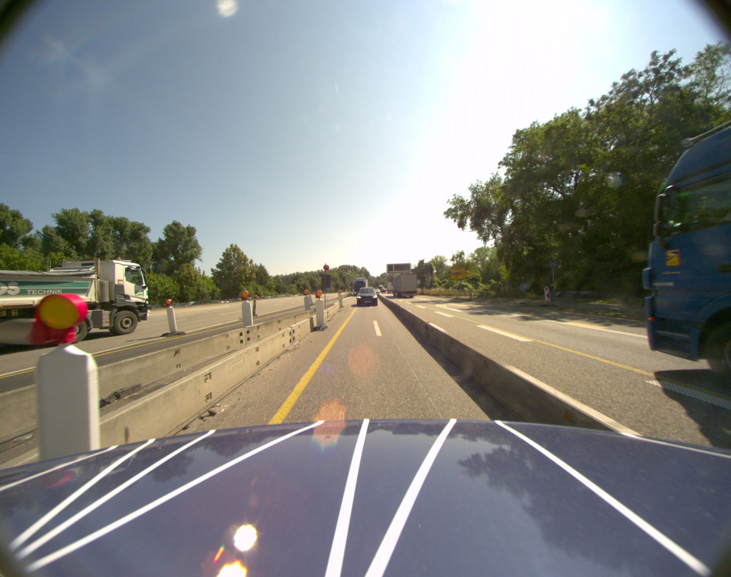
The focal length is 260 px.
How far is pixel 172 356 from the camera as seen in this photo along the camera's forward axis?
4.85 metres

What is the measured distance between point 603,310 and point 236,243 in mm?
58786

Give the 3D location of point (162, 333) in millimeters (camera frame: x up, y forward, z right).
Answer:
(-2013, 12264, -9774)

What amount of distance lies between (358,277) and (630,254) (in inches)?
1810

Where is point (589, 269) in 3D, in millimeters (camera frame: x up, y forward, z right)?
(1676, 19687, 17101)

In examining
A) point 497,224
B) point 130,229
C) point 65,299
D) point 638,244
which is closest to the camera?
point 65,299

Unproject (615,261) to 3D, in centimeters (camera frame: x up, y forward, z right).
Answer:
(207, 1806, 1751)

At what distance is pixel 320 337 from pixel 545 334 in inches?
296

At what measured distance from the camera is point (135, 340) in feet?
34.7

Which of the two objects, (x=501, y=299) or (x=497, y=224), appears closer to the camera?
(x=501, y=299)

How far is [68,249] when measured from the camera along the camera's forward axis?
50660mm

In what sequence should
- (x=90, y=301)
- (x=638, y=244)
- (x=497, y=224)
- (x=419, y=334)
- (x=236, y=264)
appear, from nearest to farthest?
(x=419, y=334), (x=90, y=301), (x=638, y=244), (x=497, y=224), (x=236, y=264)

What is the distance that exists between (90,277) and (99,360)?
4777 millimetres

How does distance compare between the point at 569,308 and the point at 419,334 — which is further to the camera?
the point at 569,308

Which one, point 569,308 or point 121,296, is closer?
point 121,296

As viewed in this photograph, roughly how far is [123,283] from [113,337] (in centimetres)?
233

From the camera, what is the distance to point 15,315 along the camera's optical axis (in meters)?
8.07

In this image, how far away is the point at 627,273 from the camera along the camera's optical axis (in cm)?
1715

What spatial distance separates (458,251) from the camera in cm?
5832

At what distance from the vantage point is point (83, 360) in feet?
24.5

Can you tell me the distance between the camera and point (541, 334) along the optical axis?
8575 millimetres

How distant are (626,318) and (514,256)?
31850 mm

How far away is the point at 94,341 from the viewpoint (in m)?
10.6
